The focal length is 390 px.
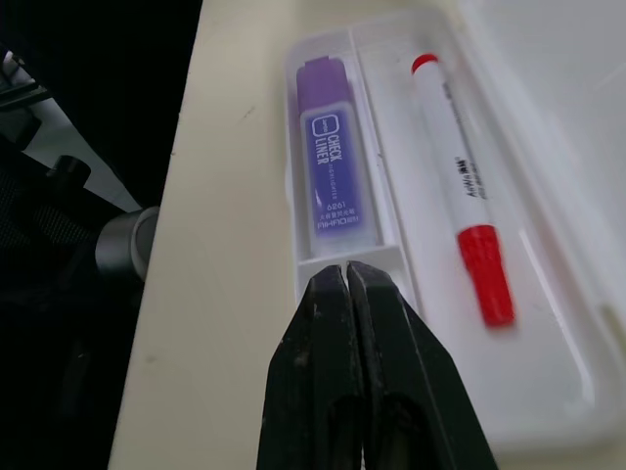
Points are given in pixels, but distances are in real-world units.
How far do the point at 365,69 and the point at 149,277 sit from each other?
0.151 m

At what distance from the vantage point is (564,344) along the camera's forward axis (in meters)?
0.119

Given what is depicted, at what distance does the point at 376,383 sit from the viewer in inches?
2.38

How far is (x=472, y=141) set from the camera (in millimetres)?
164

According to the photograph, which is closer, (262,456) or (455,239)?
(262,456)

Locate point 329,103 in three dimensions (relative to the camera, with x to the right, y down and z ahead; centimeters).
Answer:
(1.3, -6.0, 18.0)

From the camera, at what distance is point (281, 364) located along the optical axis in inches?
2.56

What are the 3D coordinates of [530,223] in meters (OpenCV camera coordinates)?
(0.085, -0.003, 0.141)

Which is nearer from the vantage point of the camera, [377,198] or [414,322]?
[414,322]

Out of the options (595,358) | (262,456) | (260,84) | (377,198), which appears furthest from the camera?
(260,84)

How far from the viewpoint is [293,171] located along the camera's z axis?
0.592 ft

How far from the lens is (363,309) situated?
0.236 ft

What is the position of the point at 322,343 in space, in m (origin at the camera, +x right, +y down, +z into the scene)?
(0.003, 0.019, 0.065)

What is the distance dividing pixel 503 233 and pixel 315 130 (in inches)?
3.49

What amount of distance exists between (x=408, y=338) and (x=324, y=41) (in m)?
0.198

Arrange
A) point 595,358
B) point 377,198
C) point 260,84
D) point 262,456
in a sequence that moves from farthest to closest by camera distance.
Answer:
1. point 260,84
2. point 377,198
3. point 595,358
4. point 262,456

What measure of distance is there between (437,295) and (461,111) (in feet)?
0.287

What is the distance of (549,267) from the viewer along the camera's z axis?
13.1 cm

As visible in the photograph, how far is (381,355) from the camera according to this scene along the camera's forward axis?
6.3cm

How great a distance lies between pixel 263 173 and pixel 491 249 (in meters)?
0.107

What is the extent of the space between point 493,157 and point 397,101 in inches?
2.11

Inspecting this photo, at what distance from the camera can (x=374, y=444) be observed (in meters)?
0.061

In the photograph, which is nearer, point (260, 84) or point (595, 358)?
point (595, 358)
